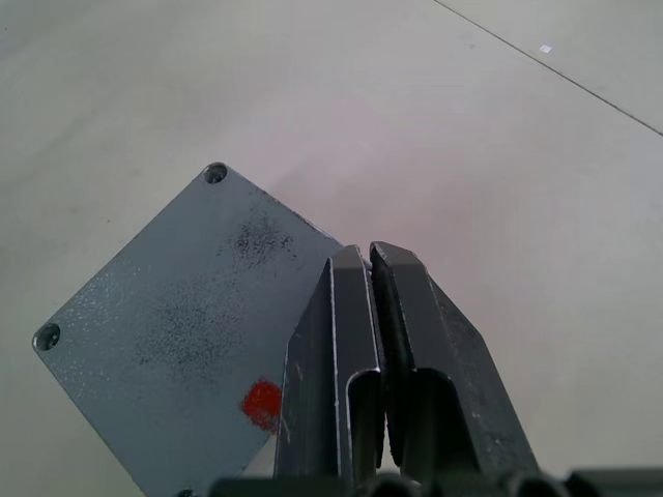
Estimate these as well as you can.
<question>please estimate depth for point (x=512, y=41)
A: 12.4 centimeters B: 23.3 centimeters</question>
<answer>B</answer>
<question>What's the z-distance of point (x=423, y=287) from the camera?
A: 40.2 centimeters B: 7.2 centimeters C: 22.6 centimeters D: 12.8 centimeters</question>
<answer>B</answer>
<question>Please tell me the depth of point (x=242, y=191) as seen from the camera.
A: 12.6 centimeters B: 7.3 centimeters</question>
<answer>A</answer>
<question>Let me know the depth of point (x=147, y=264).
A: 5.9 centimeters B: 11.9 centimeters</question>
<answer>B</answer>
